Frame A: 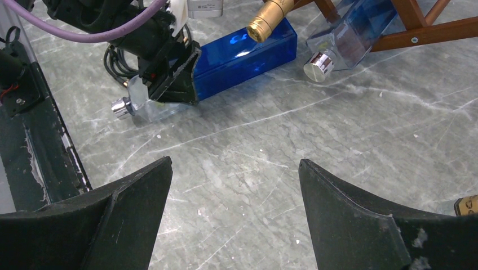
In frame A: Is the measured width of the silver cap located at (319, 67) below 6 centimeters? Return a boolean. True
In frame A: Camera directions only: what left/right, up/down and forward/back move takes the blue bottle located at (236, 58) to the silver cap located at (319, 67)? Right 10.7 centimeters; down 3.0 centimeters; back 6.5 centimeters.
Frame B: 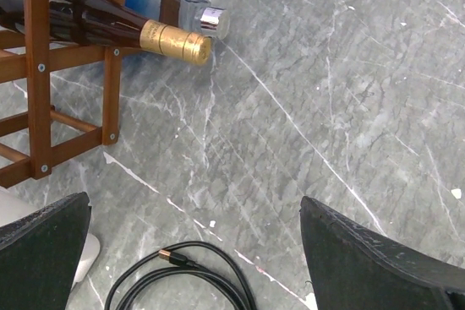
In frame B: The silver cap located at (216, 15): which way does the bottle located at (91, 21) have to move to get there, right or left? Right.
